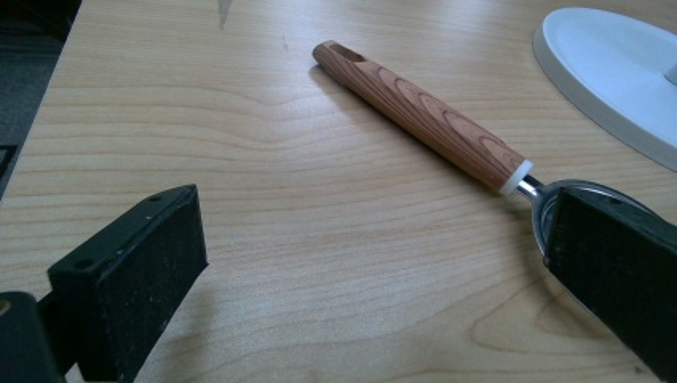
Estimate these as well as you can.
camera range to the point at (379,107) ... 17 cm
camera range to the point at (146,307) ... 7 cm
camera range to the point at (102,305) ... 5 cm
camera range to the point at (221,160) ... 14 cm
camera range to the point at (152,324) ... 7 cm
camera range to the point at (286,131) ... 16 cm
